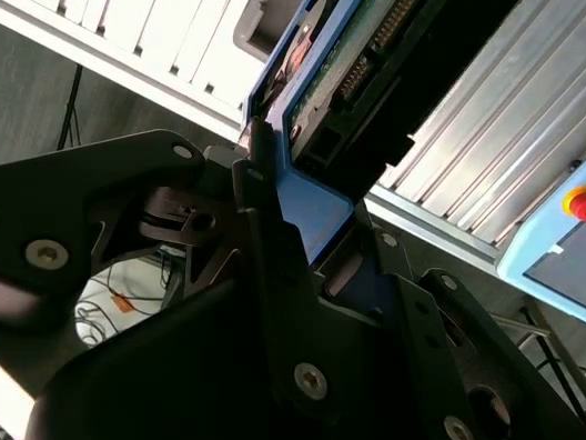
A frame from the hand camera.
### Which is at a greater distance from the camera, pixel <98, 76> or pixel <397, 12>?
pixel <98, 76>

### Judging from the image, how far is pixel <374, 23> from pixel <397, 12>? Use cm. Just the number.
0.7

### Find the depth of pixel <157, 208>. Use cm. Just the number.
10.6

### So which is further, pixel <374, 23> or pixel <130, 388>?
pixel <374, 23>

